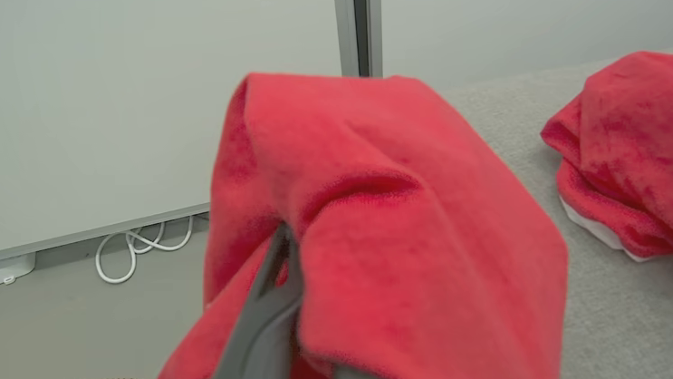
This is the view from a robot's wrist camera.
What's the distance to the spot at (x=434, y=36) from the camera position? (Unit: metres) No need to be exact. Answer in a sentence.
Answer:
Relative to the camera, the spot at (x=434, y=36) sits at a depth of 0.77 m.
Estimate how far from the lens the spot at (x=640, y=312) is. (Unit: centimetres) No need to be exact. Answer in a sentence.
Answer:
The camera sees the spot at (x=640, y=312) at a depth of 23 cm.
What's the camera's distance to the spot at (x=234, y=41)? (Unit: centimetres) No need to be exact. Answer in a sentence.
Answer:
In this image, the depth of the spot at (x=234, y=41) is roughly 69 cm.
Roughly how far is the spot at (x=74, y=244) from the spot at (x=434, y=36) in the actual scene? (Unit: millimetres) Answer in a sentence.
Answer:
Between the spot at (x=74, y=244) and the spot at (x=434, y=36), the distance is 821 mm.
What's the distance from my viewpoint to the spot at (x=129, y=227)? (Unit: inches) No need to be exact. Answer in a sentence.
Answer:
The spot at (x=129, y=227) sits 33 in from the camera.
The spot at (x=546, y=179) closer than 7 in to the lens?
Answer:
no
